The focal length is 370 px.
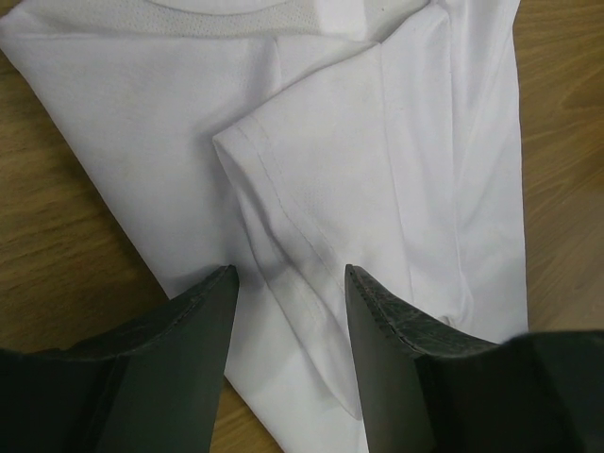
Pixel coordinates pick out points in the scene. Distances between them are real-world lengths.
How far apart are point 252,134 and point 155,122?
33mm

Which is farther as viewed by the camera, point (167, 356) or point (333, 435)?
point (333, 435)

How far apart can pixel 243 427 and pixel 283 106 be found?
0.15 meters

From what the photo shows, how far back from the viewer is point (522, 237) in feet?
0.96

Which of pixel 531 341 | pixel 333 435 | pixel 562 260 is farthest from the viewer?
pixel 562 260

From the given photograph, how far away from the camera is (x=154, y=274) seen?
0.13 m

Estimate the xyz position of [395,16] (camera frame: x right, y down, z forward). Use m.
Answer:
(0.044, -0.103, 0.175)

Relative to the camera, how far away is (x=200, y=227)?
138 millimetres

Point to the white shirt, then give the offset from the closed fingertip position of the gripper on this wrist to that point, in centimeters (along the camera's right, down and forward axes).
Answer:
[377,142], offset (4.1, -5.9, 2.6)

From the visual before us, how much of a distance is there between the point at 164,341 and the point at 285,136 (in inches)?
3.65

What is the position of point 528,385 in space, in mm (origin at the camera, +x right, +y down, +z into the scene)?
(21, 14, 34)

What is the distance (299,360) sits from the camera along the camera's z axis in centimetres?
18.4

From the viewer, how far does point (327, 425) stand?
0.21 meters

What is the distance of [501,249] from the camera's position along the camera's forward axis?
0.28 meters

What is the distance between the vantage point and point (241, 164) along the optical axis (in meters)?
0.13

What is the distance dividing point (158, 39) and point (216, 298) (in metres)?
0.09

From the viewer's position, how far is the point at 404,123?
19.1cm

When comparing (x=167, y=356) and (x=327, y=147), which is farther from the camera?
(x=327, y=147)
